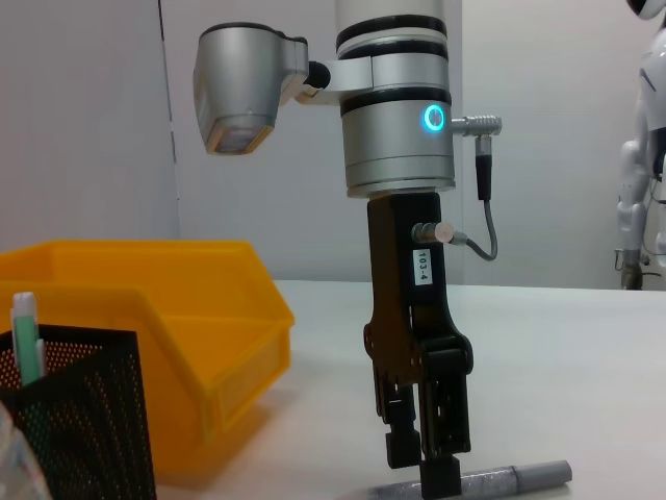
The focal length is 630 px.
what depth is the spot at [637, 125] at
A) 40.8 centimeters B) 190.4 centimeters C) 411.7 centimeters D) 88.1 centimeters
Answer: B)
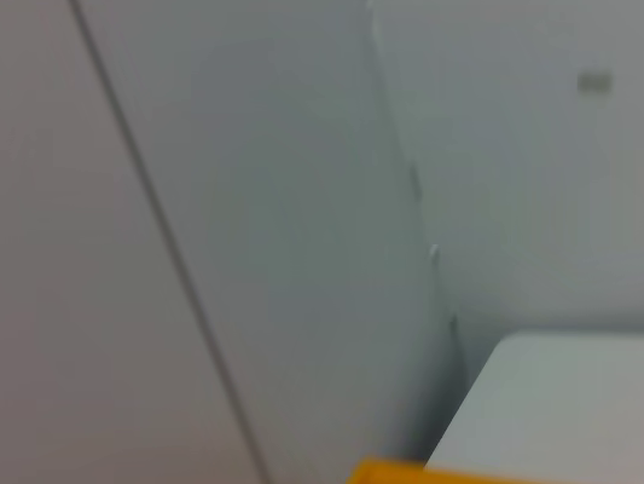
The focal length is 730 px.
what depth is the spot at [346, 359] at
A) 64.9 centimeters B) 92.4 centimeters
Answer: A)
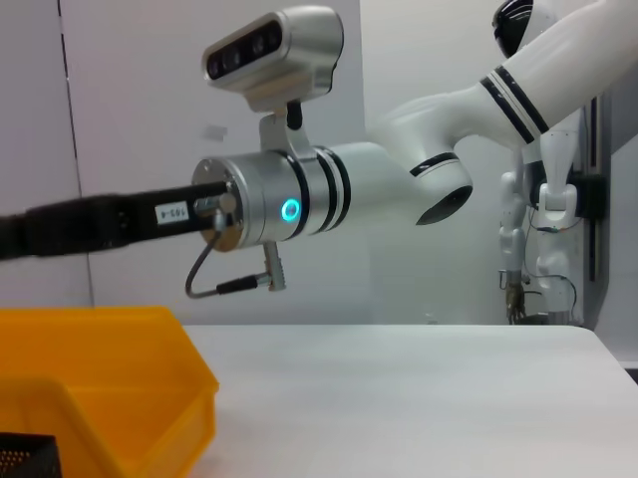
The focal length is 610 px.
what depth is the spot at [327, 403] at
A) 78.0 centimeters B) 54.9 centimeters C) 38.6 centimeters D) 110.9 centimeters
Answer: B)
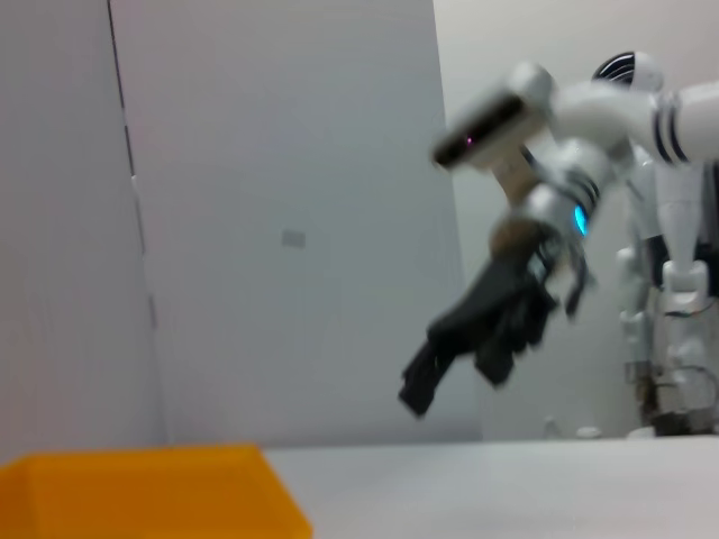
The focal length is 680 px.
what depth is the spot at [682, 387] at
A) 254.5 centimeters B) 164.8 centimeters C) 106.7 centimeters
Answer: B)
